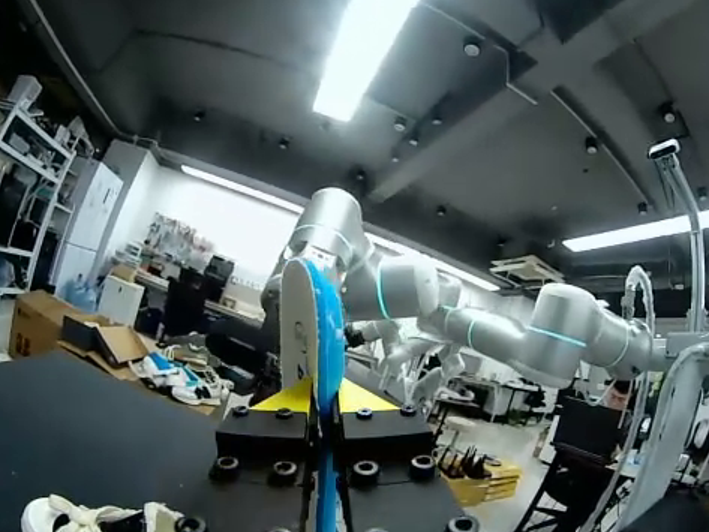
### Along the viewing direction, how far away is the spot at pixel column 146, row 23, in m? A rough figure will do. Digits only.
2.2

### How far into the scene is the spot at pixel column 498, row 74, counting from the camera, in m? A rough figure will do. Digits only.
2.0

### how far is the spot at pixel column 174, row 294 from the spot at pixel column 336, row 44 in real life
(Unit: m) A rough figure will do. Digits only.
2.9

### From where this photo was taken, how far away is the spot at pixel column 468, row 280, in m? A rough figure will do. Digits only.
6.1

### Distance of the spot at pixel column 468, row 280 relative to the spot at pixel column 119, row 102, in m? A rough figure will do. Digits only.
6.8

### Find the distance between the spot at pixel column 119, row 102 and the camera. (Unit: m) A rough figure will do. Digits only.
3.0

